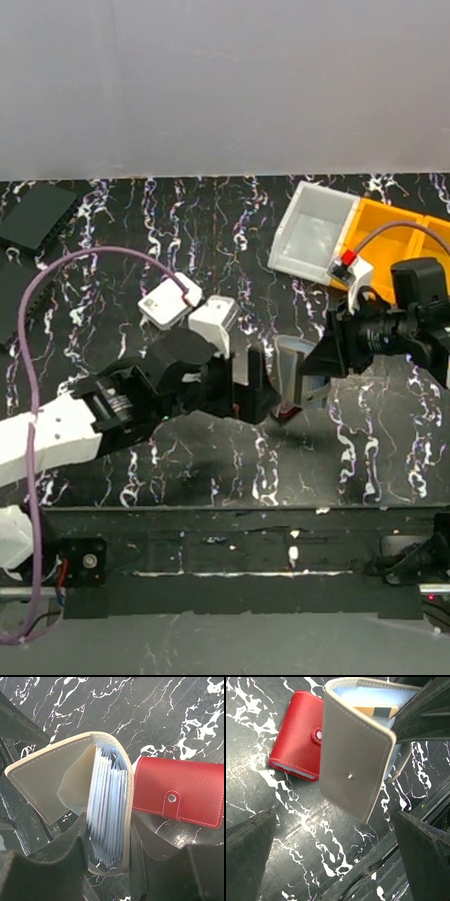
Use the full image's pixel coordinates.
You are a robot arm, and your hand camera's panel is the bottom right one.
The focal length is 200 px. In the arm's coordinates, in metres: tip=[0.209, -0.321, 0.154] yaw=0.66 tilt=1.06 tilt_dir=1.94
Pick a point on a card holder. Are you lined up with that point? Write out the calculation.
Card holder: pixel (353, 766)
Going straight down, the gripper lands at: (288, 814)
Offset right in the picture ≈ 0.008 m
Offset up in the picture ≈ 0.034 m
Picture right, in the arm's axes = (cos(yaw), sin(yaw)) = (cos(0.66), sin(0.66)) = (0.790, 0.613)
Picture up, in the arm's axes = (-sin(yaw), cos(yaw)) = (-0.613, 0.790)
Move = offset right × picture right + offset up × picture up = 0.008 × (0.790, 0.613) + 0.034 × (-0.613, 0.790) = (-0.015, 0.032) m
New position = tip + move = (0.209, -0.321) + (-0.015, 0.032) = (0.194, -0.289) m
Distance to move = √((-0.015)² + 0.032²) = 0.035 m
Lined up (within 0.02 m)? 0.035 ≥ 0.02, so no
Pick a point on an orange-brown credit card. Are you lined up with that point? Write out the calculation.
Orange-brown credit card: pixel (375, 712)
Going straight down, the gripper lands at: (288, 814)
Offset right in the picture ≈ 0.023 m
Offset up in the picture ≈ 0.075 m
Picture right, in the arm's axes = (cos(yaw), sin(yaw)) = (cos(0.66), sin(0.66)) = (0.790, 0.613)
Picture up, in the arm's axes = (-sin(yaw), cos(yaw)) = (-0.613, 0.790)
Move = offset right × picture right + offset up × picture up = 0.023 × (0.790, 0.613) + 0.075 × (-0.613, 0.790) = (-0.028, 0.073) m
New position = tip + move = (0.209, -0.321) + (-0.028, 0.073) = (0.181, -0.248) m
Distance to move = √((-0.028)² + 0.073²) = 0.078 m
Lined up (within 0.02 m)? 0.078 ≥ 0.02, so no
